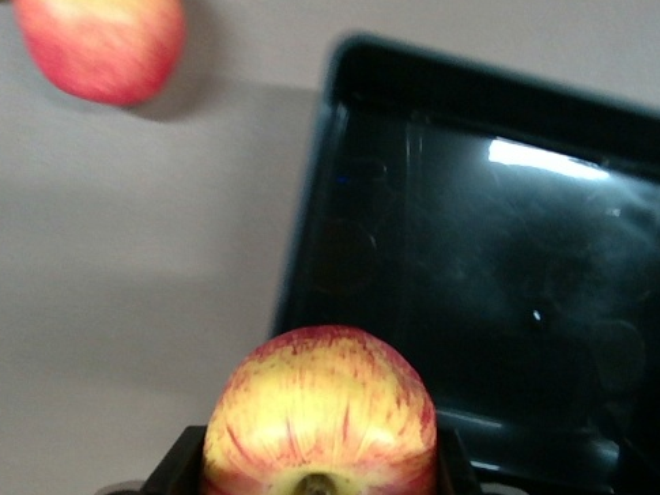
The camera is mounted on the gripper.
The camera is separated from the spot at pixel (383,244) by 33 cm.
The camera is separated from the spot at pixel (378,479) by 13 cm.
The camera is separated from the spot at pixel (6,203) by 33 cm.
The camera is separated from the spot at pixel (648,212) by 32 cm.
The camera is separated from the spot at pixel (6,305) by 34 cm.
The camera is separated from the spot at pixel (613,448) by 34 cm.
